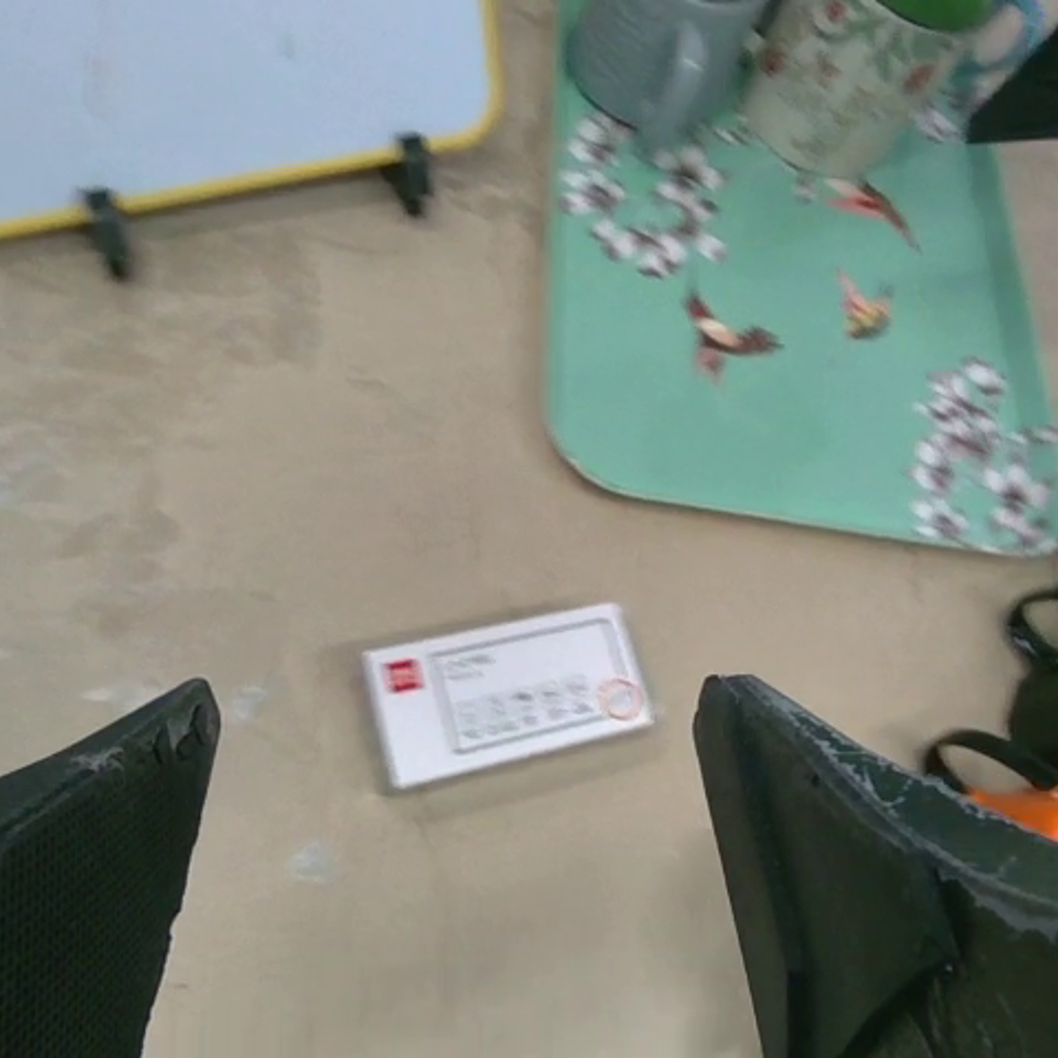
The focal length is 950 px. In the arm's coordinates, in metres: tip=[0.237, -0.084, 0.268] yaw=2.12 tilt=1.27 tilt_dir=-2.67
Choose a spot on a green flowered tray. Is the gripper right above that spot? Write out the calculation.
Green flowered tray: pixel (801, 369)
Where the gripper would land: (341, 860)
Error right in the image ≈ 0.231 m
Error up in the image ≈ 0.266 m
Image right, in the arm's axes = (cos(yaw), sin(yaw)) = (cos(2.12), sin(2.12)) = (-0.522, 0.853)
Image up, in the arm's axes = (-sin(yaw), cos(yaw)) = (-0.853, -0.522)
Move = error right × image right + error up × image up = 0.231 × (-0.522, 0.853) + 0.266 × (-0.853, -0.522) = (-0.347, 0.058) m
Goal = tip + move = (0.237, -0.084) + (-0.347, 0.058) = (-0.110, -0.026) m
Length of the move = √((-0.347)² + 0.058²) = 0.352 m
Lined up (within 0.02 m)? 0.352 ≥ 0.02, so no
